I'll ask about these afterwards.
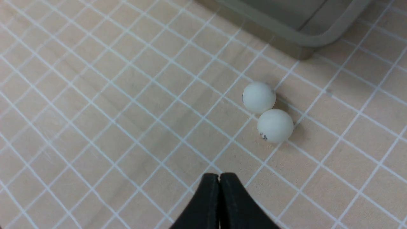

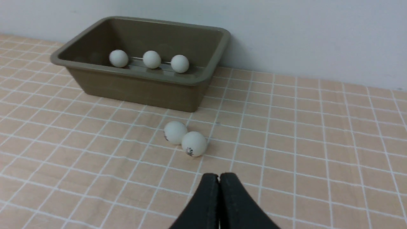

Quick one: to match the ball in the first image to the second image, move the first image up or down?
down
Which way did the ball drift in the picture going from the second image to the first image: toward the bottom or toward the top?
toward the top
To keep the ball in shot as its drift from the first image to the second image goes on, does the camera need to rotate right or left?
left
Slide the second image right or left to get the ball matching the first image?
right
